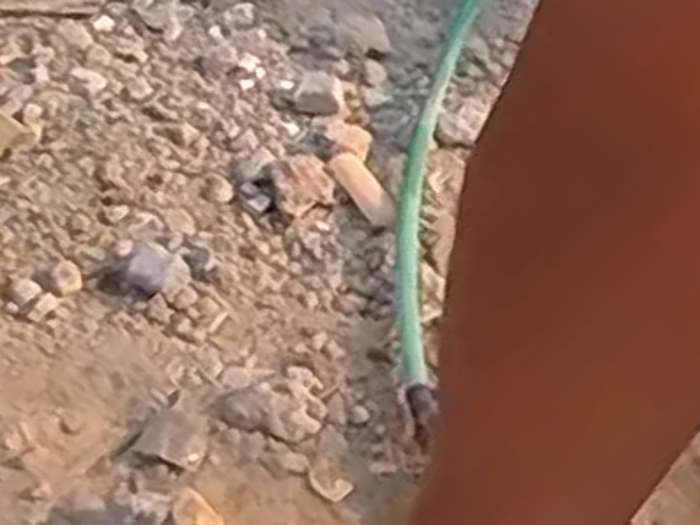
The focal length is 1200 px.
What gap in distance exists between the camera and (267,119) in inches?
44.77

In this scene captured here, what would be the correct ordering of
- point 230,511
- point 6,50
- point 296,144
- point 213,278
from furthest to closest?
1. point 6,50
2. point 296,144
3. point 213,278
4. point 230,511

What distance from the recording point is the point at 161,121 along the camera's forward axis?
44.80 inches

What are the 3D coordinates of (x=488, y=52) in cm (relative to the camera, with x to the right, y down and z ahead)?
(14.1, -21.4, 122.2)

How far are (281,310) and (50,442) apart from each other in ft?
0.696

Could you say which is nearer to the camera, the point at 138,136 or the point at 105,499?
the point at 105,499

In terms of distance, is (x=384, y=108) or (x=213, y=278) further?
(x=384, y=108)

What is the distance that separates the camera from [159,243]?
101.6 cm

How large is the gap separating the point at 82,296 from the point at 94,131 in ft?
0.694

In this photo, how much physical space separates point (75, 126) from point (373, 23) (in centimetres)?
33.3

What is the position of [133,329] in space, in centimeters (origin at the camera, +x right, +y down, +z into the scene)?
(-17.0, 5.3, 94.2)

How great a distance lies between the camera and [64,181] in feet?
3.522

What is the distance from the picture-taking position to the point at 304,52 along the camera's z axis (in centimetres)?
121.8

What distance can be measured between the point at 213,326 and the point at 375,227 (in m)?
0.177

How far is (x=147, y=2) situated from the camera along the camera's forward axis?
128.6 cm

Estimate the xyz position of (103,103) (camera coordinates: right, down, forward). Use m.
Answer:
(-0.240, -0.155, 1.160)

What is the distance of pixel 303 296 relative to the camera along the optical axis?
3.175 ft

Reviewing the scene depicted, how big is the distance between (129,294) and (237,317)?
0.311ft

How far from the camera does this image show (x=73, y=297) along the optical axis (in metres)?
0.973

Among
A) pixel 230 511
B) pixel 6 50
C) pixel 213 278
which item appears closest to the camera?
pixel 230 511

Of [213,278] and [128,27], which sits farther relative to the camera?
[128,27]

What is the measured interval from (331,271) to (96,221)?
0.214 metres

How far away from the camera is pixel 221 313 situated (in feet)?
3.133
